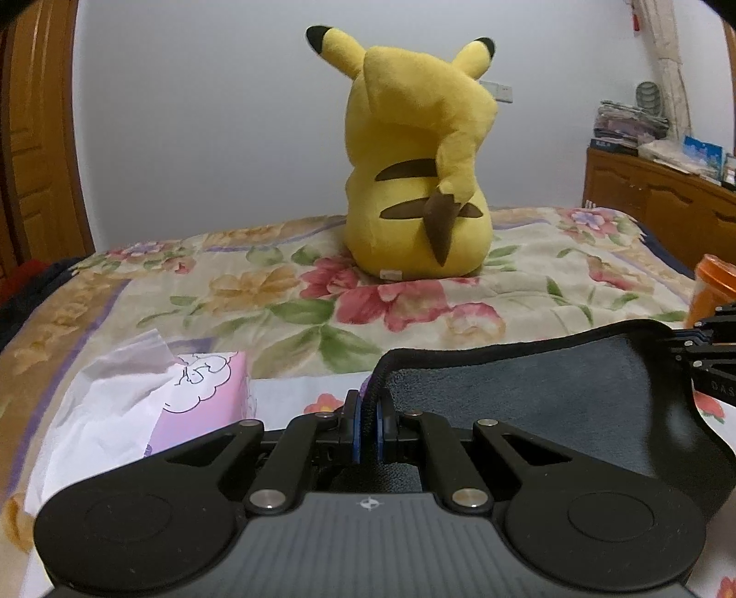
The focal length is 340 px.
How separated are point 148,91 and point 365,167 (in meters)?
1.162

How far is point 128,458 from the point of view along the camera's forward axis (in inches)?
4.95

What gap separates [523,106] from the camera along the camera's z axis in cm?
119.7

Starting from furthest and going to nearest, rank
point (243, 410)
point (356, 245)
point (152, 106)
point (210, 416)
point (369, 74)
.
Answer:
point (152, 106) > point (356, 245) > point (369, 74) > point (243, 410) > point (210, 416)

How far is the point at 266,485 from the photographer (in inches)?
2.39

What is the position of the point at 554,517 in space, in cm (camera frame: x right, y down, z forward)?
(3.4, 3.7, 4.7)

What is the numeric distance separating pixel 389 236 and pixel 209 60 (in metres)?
1.151

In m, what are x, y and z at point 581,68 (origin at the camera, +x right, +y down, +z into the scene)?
(1.061, -1.216, 1.097)

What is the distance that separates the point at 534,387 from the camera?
0.178 meters

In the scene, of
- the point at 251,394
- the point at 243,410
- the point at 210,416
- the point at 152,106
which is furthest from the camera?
the point at 152,106

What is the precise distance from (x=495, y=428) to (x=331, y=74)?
132.6 centimetres

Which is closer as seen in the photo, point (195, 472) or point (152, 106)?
point (195, 472)

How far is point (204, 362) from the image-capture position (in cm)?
20.3

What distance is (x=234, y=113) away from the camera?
3.391 ft

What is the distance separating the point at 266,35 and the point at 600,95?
1.587 meters

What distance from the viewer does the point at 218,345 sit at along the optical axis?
0.351 metres

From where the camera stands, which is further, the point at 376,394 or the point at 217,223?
the point at 217,223

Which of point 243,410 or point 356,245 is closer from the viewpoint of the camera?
point 243,410

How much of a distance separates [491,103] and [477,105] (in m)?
0.035

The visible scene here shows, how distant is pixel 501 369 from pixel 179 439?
0.178 m

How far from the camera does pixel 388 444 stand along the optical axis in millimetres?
95

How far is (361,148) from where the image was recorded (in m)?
0.425

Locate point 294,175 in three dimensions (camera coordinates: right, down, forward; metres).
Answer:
(-0.272, -0.521, 1.189)
